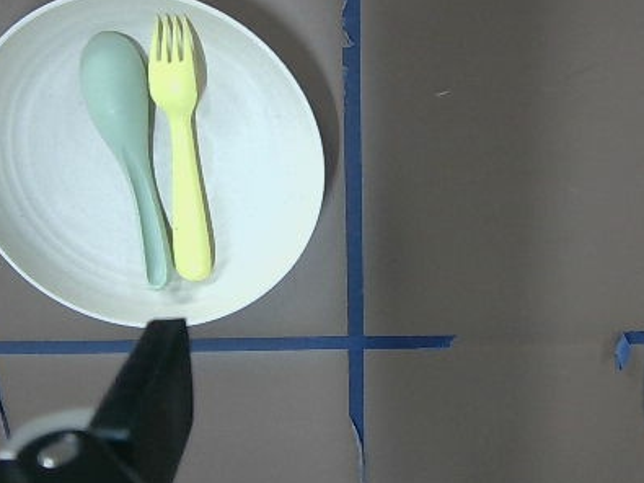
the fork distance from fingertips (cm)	29.2
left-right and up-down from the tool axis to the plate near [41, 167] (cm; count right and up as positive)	(-20.0, -2.8)
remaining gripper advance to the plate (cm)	26.9
